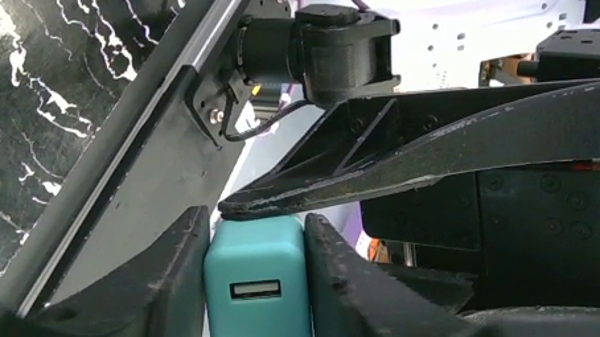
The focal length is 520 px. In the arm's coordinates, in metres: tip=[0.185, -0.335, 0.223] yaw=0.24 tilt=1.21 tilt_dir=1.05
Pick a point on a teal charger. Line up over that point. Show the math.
Teal charger: pixel (255, 268)
Going straight down, the gripper lands at: (257, 218)
Error right in the image ≈ -0.028 m
Error up in the image ≈ -0.004 m
Image right, in the arm's axes = (cos(yaw), sin(yaw)) = (cos(0.24), sin(0.24)) = (0.971, 0.238)
Image up, in the arm's axes = (-sin(yaw), cos(yaw)) = (-0.238, 0.971)
Move = error right × image right + error up × image up = -0.028 × (0.971, 0.238) + (-0.004) × (-0.238, 0.971) = (-0.026, -0.011) m
Goal = tip + move = (0.185, -0.335) + (-0.026, -0.011) = (0.159, -0.346) m
Distance to move = √((-0.026)² + (-0.011)²) = 0.028 m
Already lined up (within 0.02 m)? 0.028 ≥ 0.02, so no
